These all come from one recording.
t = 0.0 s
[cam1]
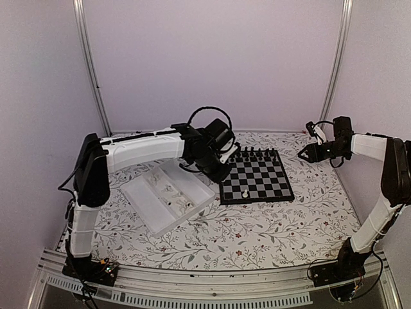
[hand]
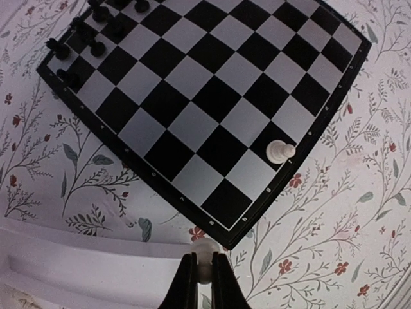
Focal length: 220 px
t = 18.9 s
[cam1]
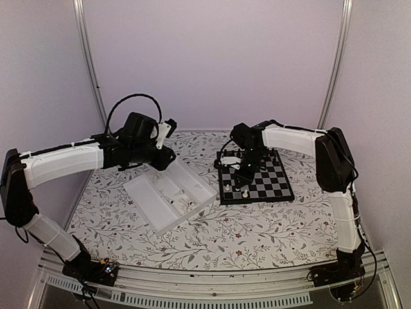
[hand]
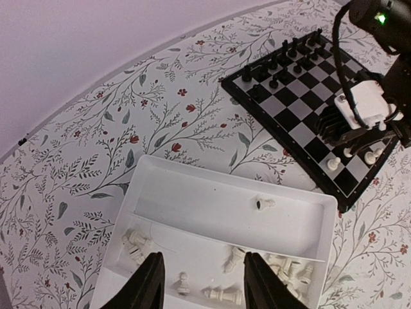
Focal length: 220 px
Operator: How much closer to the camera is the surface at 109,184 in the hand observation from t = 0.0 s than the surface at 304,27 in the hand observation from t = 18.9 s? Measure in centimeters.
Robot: 23.8 centimetres
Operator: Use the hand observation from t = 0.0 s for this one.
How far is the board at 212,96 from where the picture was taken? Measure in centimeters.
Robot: 18.3 centimetres
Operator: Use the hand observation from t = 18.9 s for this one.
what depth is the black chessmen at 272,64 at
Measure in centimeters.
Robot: 35.1 centimetres
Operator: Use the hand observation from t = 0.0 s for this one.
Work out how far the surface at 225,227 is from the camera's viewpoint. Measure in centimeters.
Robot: 17.7 centimetres
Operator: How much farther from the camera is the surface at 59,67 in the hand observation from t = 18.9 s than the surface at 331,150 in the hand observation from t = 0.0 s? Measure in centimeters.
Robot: 15.9 centimetres
